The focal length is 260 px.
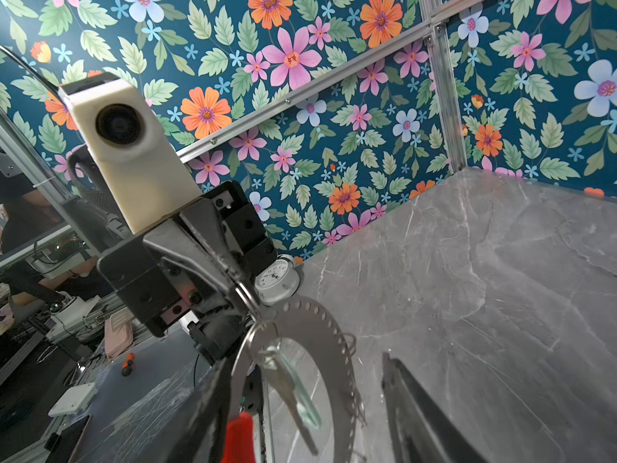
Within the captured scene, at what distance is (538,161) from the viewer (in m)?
0.60

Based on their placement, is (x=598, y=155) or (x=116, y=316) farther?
(x=116, y=316)

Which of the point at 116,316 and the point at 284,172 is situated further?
the point at 116,316

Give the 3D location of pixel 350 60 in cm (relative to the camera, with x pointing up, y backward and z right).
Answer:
(42.6, -67.6, 11.2)

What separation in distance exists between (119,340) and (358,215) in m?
0.82

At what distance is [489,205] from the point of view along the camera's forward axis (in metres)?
0.61

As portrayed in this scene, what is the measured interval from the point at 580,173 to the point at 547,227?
0.16 meters

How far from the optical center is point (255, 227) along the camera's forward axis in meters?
0.20

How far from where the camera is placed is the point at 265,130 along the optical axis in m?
0.69

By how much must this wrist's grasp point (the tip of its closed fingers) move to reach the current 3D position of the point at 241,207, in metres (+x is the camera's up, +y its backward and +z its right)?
(0.065, -0.102, -0.049)

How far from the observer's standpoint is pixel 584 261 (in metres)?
0.41

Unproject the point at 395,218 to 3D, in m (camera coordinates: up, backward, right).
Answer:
(0.037, -0.736, 0.246)

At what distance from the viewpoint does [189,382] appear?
0.56 m

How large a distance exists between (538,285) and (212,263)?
0.50 m

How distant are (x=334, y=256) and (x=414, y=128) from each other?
1.452 feet

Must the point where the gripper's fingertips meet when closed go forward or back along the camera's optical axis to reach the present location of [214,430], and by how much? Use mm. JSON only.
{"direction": "back", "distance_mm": 17}

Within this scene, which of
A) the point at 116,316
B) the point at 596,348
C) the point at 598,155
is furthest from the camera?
the point at 116,316

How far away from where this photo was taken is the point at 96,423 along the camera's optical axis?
0.59 metres

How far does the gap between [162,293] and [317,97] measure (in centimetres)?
66.0

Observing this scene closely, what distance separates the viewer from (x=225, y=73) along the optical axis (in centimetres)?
62.1

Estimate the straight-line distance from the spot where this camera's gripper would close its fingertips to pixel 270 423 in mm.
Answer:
411

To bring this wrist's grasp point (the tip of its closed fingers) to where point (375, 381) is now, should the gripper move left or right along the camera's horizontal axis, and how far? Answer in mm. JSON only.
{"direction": "right", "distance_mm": 105}

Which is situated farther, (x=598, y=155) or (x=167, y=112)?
(x=167, y=112)

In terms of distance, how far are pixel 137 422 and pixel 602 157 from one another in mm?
1031

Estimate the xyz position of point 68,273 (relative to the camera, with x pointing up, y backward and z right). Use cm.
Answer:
(-11.7, -77.1, -71.6)

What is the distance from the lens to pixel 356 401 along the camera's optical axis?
78mm

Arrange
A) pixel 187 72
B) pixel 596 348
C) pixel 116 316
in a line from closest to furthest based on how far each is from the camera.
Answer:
pixel 596 348
pixel 187 72
pixel 116 316
